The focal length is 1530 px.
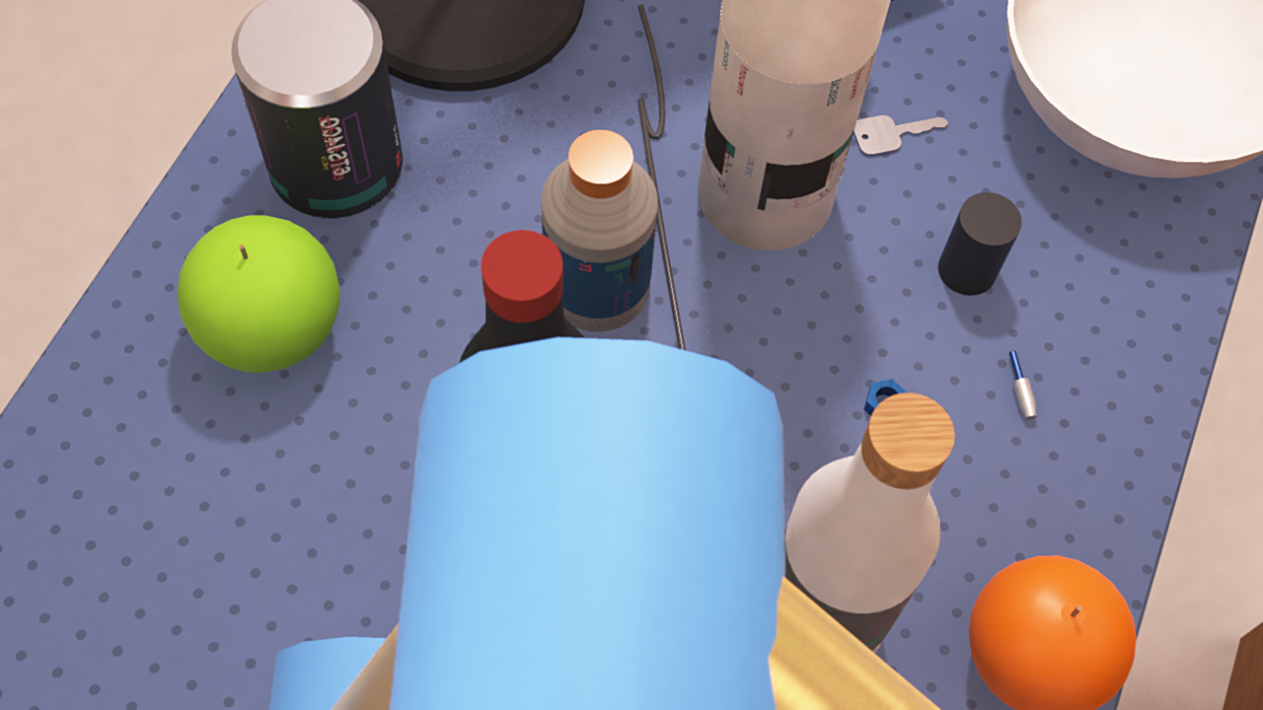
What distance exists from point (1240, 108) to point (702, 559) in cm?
65.6

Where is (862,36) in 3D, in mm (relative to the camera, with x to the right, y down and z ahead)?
(103, -142, 684)

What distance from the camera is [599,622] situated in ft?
1.057

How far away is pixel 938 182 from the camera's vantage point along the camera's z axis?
860 millimetres

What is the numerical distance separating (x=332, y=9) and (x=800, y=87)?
0.240 meters

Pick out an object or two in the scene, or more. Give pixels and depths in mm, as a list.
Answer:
- bottle (872, 520): 573 mm

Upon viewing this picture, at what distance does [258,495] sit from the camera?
0.762 meters

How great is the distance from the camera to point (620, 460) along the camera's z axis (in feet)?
1.112

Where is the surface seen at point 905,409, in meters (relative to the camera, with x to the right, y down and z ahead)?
(0.097, 0.019, 0.540)

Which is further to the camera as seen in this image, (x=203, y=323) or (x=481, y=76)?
(x=481, y=76)

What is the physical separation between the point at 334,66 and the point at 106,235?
1.253m

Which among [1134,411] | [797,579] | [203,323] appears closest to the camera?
[797,579]

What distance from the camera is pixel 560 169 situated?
0.742 m

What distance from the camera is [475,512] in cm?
34.1

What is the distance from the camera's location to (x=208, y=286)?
29.02 inches

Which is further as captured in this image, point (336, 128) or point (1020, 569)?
point (336, 128)

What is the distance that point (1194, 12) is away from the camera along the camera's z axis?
89.6 cm

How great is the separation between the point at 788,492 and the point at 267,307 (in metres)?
0.273
